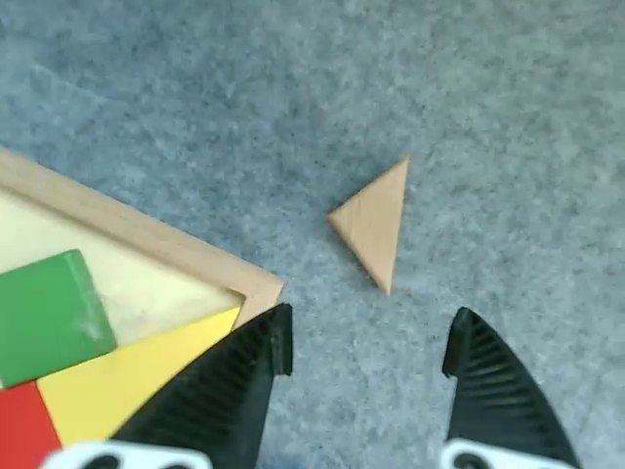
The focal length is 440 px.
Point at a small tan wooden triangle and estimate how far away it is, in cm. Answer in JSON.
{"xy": [377, 224], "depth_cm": 15.1}
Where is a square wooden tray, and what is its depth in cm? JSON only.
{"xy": [145, 234], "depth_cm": 14.6}
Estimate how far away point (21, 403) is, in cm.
14.2
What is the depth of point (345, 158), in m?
0.16
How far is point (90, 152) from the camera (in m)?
0.15
